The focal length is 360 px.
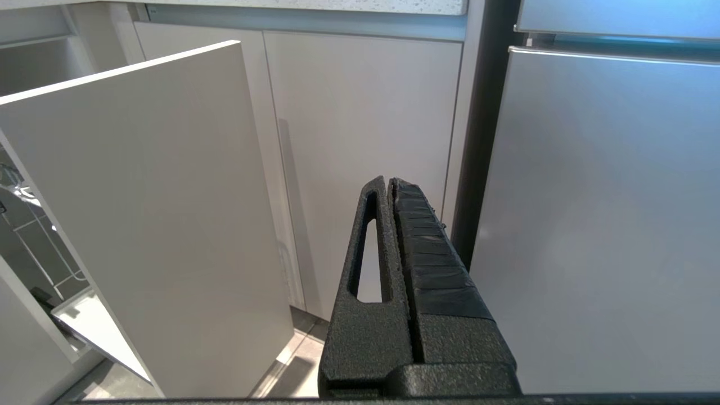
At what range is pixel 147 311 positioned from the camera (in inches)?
18.06

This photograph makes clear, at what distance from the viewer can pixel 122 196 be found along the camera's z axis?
0.392 m

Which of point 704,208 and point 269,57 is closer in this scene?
point 704,208

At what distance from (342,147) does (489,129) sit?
22.8cm

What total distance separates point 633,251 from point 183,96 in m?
0.519

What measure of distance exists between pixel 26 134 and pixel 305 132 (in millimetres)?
349

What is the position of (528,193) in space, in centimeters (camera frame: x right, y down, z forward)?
(18.4, -1.3, 39.7)

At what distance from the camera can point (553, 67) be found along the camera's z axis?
1.046 ft

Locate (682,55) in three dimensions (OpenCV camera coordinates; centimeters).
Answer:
(25.2, -11.7, 28.0)

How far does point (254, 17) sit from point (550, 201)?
18.41 inches

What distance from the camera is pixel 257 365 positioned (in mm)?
728

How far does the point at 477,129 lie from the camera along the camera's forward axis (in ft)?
1.575

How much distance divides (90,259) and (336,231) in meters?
0.383

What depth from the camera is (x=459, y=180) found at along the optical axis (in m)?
0.521

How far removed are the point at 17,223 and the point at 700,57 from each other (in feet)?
3.313

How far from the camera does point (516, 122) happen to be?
0.367 m

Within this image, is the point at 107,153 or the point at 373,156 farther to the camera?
the point at 373,156

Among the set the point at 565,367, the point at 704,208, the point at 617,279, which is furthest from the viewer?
the point at 565,367

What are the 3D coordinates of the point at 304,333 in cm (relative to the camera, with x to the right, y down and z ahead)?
(-14.2, 32.1, 90.9)

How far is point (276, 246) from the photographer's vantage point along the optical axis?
677 mm

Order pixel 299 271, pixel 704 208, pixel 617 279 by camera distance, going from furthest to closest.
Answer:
pixel 299 271, pixel 617 279, pixel 704 208

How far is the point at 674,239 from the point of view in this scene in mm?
335
